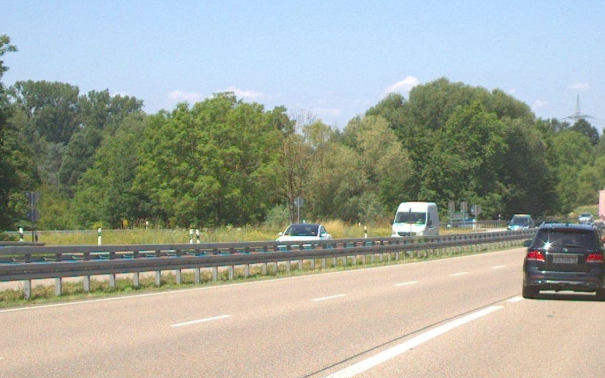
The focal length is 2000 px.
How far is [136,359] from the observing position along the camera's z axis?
68.6 feet

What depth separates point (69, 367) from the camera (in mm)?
19703

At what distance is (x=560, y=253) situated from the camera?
4394 cm

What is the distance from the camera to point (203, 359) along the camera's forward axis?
21.3 metres

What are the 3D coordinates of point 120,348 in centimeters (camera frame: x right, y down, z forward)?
(-209, 183, 2297)

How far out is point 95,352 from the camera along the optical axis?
21.7 m

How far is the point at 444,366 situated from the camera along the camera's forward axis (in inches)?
839

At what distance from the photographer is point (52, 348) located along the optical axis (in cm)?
2257

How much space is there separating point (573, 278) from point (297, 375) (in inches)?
988

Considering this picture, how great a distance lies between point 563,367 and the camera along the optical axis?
2179 cm

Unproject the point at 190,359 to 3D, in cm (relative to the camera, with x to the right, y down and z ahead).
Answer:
(-120, 180, 2124)

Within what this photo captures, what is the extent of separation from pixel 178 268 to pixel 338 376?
29831mm

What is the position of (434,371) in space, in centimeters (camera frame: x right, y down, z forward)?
(137, 189, 2075)

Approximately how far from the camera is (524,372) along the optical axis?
20.6 meters
